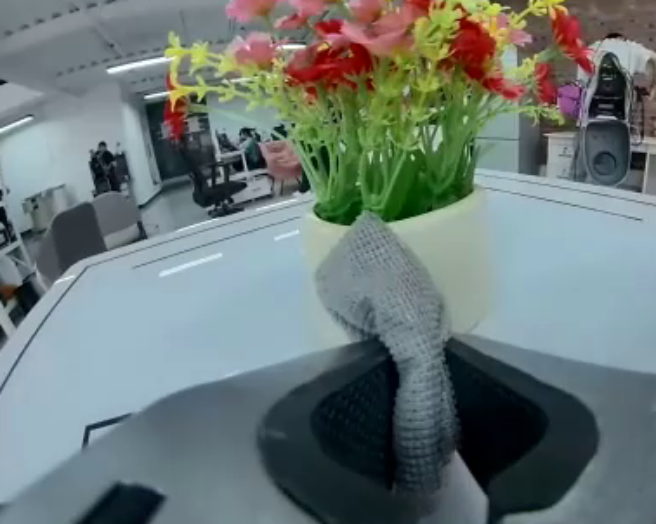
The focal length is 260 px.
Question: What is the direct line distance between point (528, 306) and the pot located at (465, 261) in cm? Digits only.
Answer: 7.4

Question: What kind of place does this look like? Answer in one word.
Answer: Office

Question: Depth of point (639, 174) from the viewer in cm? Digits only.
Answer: 102.2

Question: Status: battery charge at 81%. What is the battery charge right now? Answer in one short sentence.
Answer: The battery charge is at 81%.

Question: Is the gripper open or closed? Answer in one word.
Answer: Closed

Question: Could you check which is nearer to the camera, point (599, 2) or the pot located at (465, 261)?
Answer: pot located at (465, 261)

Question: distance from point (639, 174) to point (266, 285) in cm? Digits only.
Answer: 260.5

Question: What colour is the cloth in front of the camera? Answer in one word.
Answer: Grey

